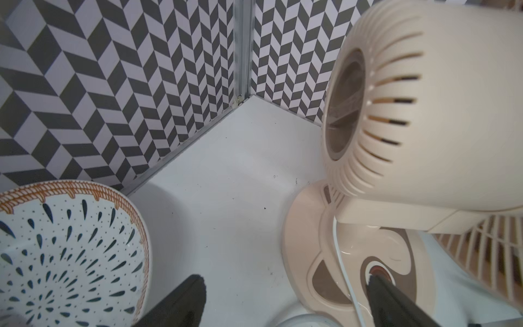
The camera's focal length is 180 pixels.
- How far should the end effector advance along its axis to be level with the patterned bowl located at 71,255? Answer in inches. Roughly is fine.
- 3 inches or so.
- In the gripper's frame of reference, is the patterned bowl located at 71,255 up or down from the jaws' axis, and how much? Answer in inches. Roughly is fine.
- Move the gripper 3 inches down.
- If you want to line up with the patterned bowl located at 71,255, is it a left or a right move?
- Hmm, left.
